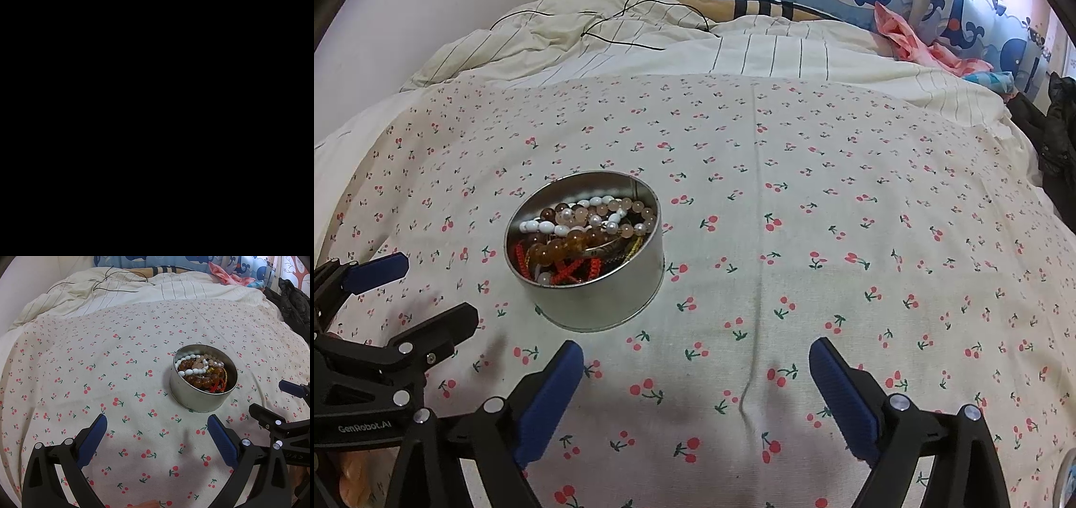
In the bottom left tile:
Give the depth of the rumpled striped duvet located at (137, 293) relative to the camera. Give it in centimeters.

Roughly 46.5 cm.

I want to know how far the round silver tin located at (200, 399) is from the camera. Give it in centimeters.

Roughly 14.5 cm.

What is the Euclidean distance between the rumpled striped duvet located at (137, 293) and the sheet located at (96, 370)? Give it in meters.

Roughly 0.462 m.

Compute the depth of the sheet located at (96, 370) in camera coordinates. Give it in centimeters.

Roughly 21.0 cm.

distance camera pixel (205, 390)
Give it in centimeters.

Roughly 15.4 cm.

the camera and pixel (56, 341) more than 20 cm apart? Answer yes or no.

Yes.

